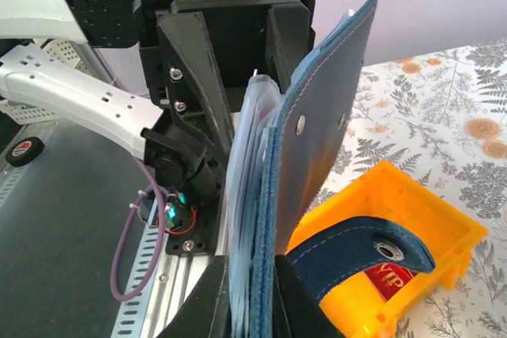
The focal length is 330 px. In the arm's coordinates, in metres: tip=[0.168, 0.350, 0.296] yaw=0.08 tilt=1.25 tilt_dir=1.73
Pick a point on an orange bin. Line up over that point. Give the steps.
Orange bin: at (387, 196)
Going straight down, the gripper lands at: (254, 273)
Gap right in the image ≈ 0.094 m
Gap up in the image ≈ 0.196 m
Image right, in the arm's axes = (cos(yaw), sin(yaw)) = (cos(0.08), sin(0.08)) = (0.997, 0.080)
Image up, in the arm's axes = (-sin(yaw), cos(yaw)) = (-0.080, 0.997)
Move = gap right × image right + gap up × image up = 0.094 × (0.997, 0.080) + 0.196 × (-0.080, 0.997) = (0.078, 0.203) m
Target = tip + move = (0.168, 0.350) + (0.078, 0.203) = (0.246, 0.553) m
Distance to move = √(0.078² + 0.203²) = 0.217 m
Lined up already (within 0.02 m)? 0.217 ≥ 0.02, so no
